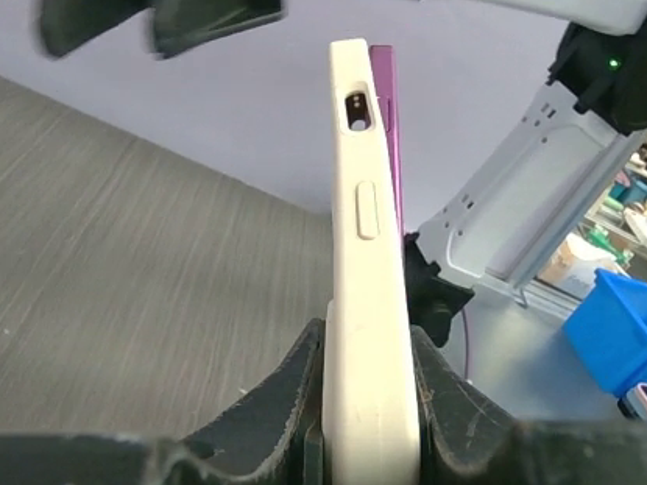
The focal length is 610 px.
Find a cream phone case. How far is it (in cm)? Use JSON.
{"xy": [368, 403], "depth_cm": 8.4}
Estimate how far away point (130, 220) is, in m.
0.645
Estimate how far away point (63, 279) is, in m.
0.537
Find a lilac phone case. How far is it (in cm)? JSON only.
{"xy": [382, 55], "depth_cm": 18.0}
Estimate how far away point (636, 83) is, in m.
0.457
